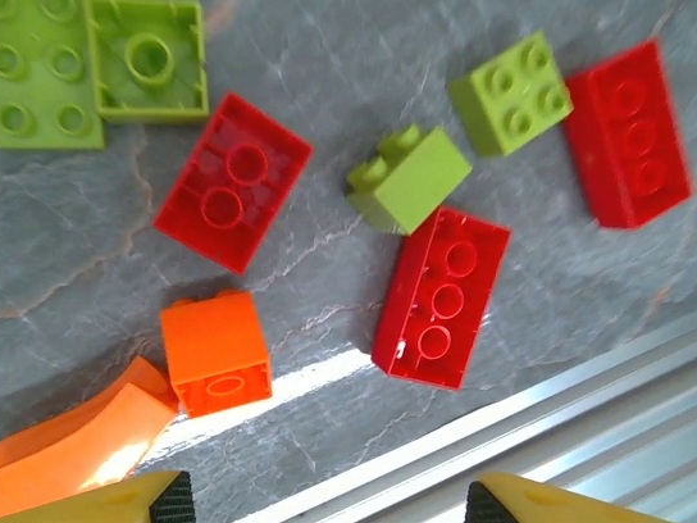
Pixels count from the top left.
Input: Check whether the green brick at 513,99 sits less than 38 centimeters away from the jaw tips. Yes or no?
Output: Yes
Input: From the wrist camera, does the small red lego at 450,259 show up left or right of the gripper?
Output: Right, I think.
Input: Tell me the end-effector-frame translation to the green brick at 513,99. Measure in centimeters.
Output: The hand-frame displacement from the fingertips to the green brick at 513,99 is 6.5 centimeters to the right, 6.1 centimeters up and 12.6 centimeters forward.
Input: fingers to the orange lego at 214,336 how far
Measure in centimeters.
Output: The fingertips are 8.4 centimeters from the orange lego at 214,336.
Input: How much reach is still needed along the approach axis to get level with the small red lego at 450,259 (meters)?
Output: I'd say 0.108 meters.
